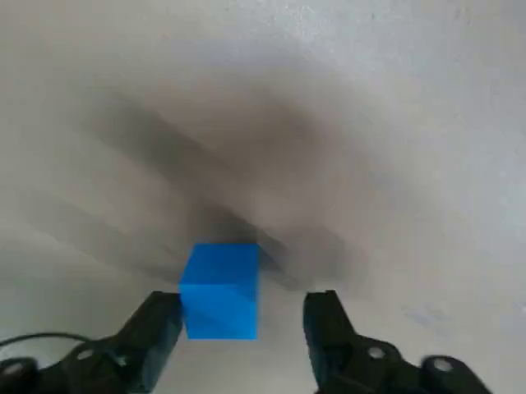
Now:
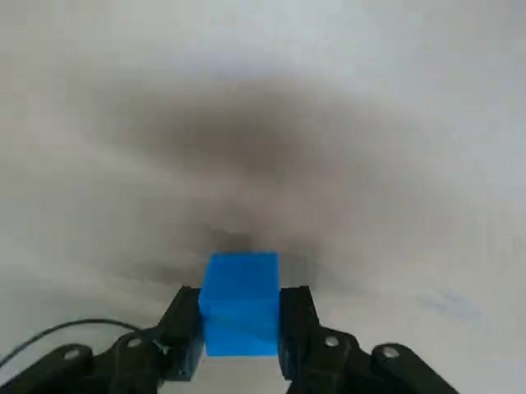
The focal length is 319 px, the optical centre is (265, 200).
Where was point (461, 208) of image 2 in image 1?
[470, 226]
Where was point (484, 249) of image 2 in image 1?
[479, 273]
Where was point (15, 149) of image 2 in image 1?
[17, 53]
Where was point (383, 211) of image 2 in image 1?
[395, 212]
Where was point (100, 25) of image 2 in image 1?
out of view
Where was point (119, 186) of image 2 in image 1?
[127, 124]
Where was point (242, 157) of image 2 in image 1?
[268, 122]
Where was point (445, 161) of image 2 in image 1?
[468, 175]
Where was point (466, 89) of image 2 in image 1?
[510, 106]
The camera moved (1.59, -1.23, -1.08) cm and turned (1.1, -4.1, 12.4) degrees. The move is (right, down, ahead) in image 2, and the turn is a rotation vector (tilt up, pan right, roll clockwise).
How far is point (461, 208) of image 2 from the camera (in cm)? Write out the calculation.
Same point in image 1: (470, 226)
Lens distortion: small
Without the rotation = (470, 226) rotated by (-1.1, 4.1, -12.4) degrees = (505, 184)
Shift in x = 505 - 461 = 44 px
Pixels from centre = 505 - 265 = 240 px
Depth = (focal length * move right - pixels from centre * move ahead) / shift = (319 * 1.59 - 240 * (-1.08)) / 44 = (507.21 - (-259.2)) / 44 = 766.41 / 44 = 17.4 cm
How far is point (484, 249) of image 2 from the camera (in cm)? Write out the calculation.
Same point in image 1: (479, 273)
Lens distortion: small
Without the rotation = (479, 273) rotated by (-1.1, 4.1, -12.4) degrees = (527, 231)
Shift in x = 527 - 484 = 43 px
Pixels from centre = 527 - 265 = 262 px
Depth = (focal length * move right - pixels from centre * move ahead) / shift = (319 * 1.59 - 262 * (-1.08)) / 43 = (507.21 - (-282.96)) / 43 = 790.17 / 43 = 18.4 cm
